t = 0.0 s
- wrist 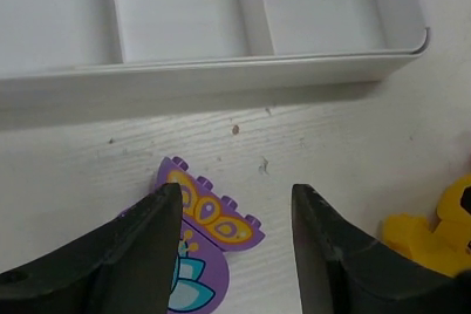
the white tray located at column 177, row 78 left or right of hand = left
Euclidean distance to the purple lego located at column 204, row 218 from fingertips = 0.076 meters
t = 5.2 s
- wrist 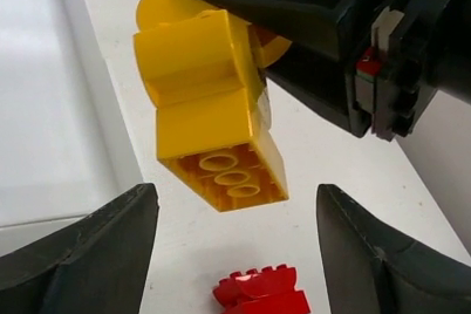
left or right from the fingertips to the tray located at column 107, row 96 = left
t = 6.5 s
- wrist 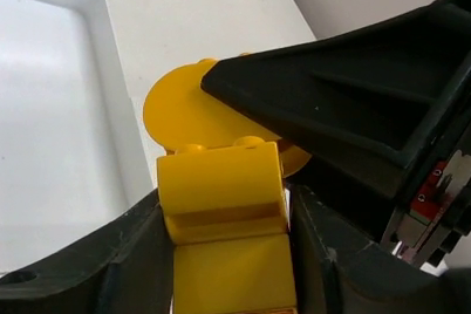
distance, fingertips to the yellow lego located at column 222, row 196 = 0.034 meters
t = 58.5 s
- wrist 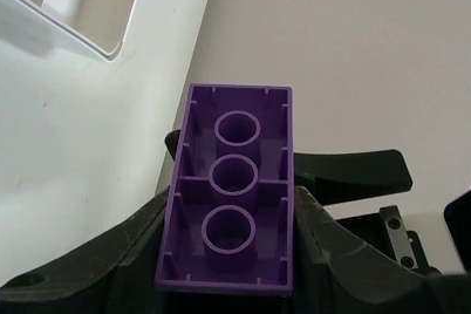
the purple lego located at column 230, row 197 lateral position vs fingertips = left 0.002 meters
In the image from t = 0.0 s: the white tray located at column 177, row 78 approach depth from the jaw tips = 0.090 meters
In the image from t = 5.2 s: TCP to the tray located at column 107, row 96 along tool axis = 0.175 meters
